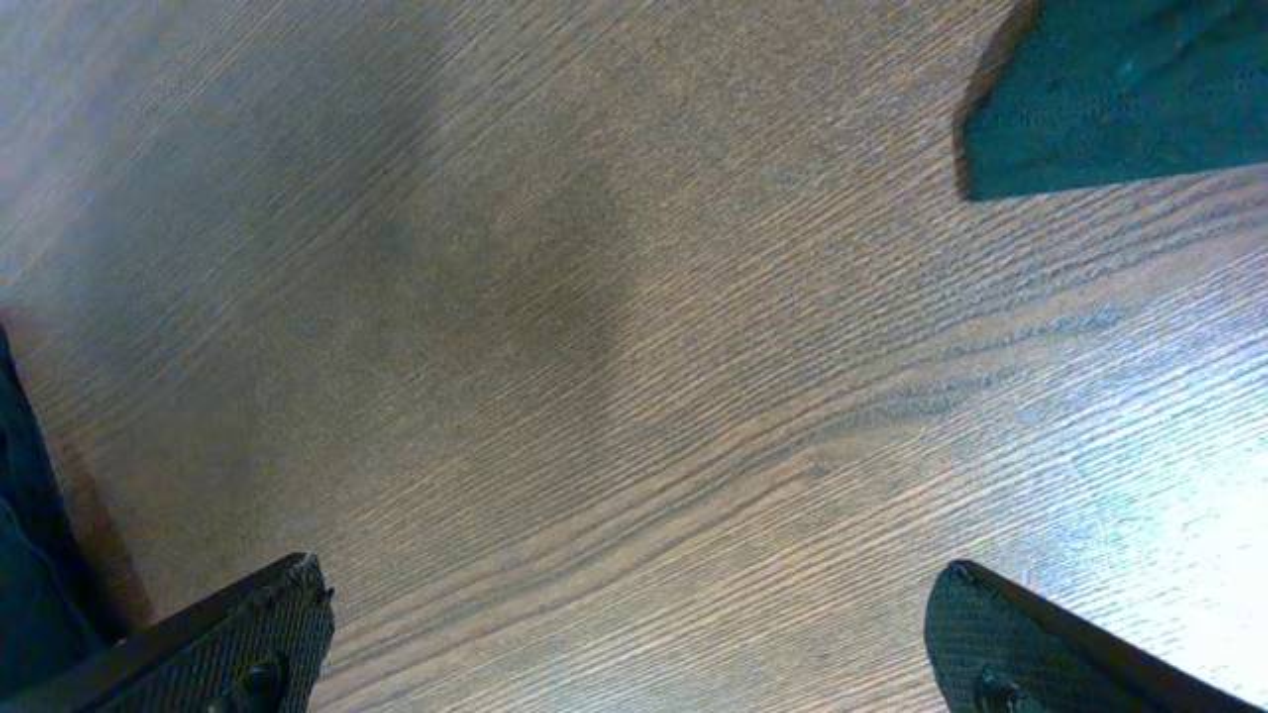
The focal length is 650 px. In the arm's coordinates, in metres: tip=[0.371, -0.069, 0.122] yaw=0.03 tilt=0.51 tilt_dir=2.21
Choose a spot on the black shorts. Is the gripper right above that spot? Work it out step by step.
Black shorts: at (1130, 90)
Where the gripper would land: (746, 449)
Offset right in the image ≈ 0.109 m
Offset up in the image ≈ 0.110 m
Image right, in the arm's axes = (cos(yaw), sin(yaw)) = (cos(0.03), sin(0.03)) = (1.000, 0.030)
Image up, in the arm's axes = (-sin(yaw), cos(yaw)) = (-0.030, 1.000)
Move = offset right × image right + offset up × image up = 0.109 × (1.000, 0.030) + 0.110 × (-0.030, 1.000) = (0.106, 0.113) m
New position = tip + move = (0.371, -0.069) + (0.106, 0.113) = (0.477, 0.044) m
Length of the move = √(0.106² + 0.113²) = 0.155 m
Lined up (within 0.02 m)? 0.155 ≥ 0.02, so no
